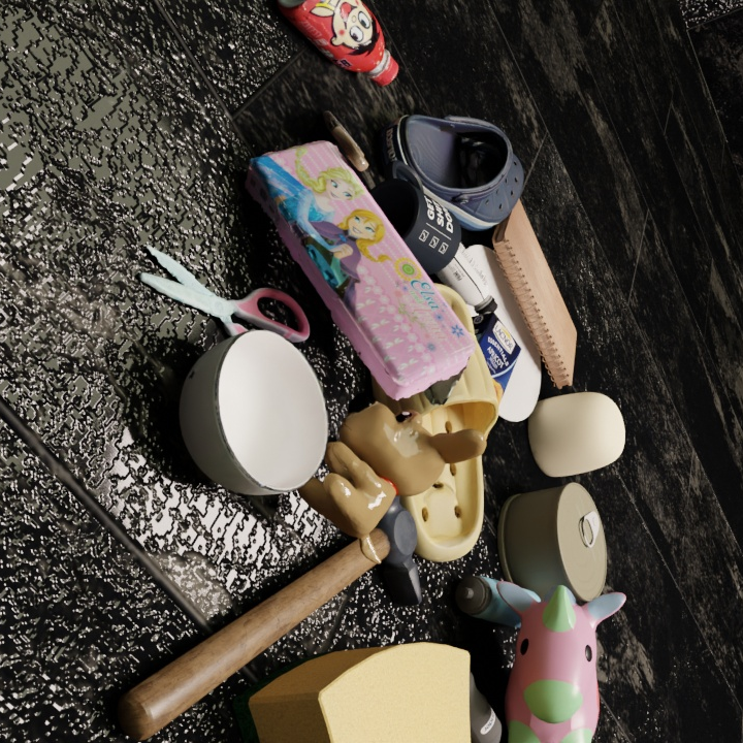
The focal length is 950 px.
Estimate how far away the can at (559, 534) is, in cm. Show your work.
Edges: (576, 482), (576, 598)
Real size across the line of sight ≈ 12.8 cm
Size in pixels = 598 − 482 = 116 px
Depth = focal length × real size ÷ size in pixels = 950 × 12.8 ÷ 116 = 104.8 cm
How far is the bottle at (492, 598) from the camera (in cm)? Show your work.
Edges: (460, 581), (540, 602)
Real size across the line of sight ≈ 8.2 cm
Size in pixels = √((540 − 460)² + (602 − 581)²) = 83 px
Depth = focal length × real size ÷ size in pixels = 950 × 8.2 ÷ 83 = 93.9 cm
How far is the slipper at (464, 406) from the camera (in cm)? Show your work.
Edges: (431, 283), (449, 561)
Real size across the line of sight ≈ 25.3 cm
Size in pixels = √((449 − 431)² + (561 − 283)²) = 279 px
Depth = focal length × real size ÷ size in pixels = 950 × 25.3 ÷ 279 = 86.1 cm
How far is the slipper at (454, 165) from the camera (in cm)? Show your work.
Edges: (385, 172), (524, 172)
Real size across the line of sight ≈ 15.4 cm
Size in pixels = 524 − 385 = 139 px
Depth = focal length × real size ÷ size in pixels = 950 × 15.4 ÷ 139 = 105.3 cm
